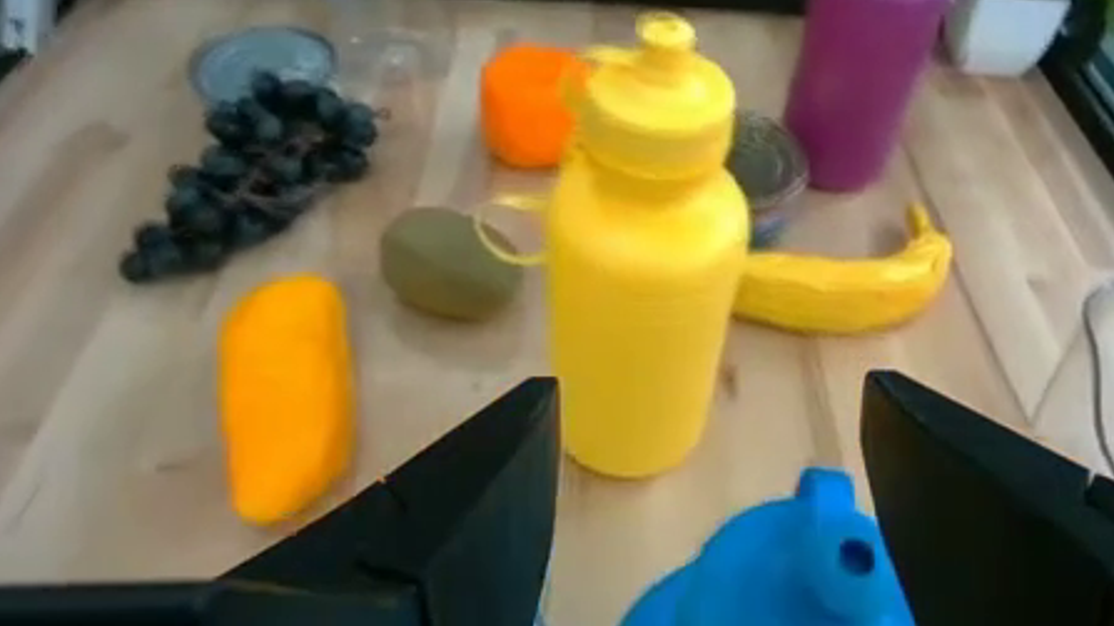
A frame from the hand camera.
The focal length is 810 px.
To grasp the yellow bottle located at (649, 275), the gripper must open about 69 mm.
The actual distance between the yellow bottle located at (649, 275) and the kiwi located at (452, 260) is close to 149 mm.
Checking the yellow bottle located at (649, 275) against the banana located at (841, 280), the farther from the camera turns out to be the banana.
